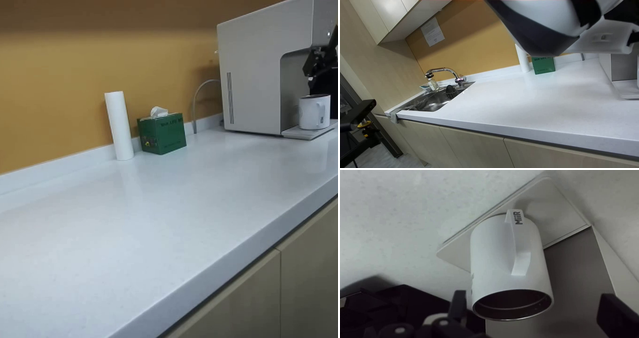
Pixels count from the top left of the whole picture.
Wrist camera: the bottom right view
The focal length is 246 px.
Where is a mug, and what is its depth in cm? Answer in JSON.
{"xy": [503, 248], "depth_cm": 23.8}
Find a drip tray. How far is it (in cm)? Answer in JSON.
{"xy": [556, 209], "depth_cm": 27.4}
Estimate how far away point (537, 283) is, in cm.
22.7
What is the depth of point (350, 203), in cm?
28.4
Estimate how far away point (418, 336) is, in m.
0.11
